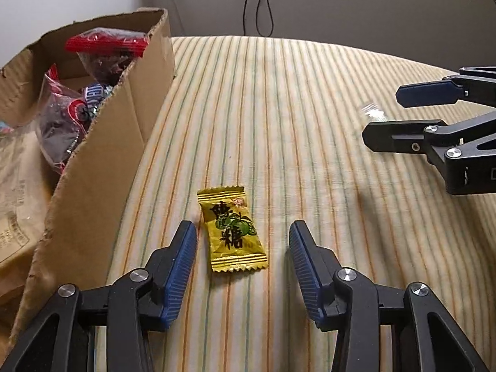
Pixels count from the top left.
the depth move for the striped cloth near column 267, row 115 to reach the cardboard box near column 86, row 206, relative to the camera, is closer
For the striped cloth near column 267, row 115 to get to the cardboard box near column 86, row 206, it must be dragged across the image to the left.
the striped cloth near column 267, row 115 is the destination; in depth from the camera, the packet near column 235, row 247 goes farther
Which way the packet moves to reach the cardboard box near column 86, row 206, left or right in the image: left.
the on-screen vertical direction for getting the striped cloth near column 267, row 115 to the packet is down
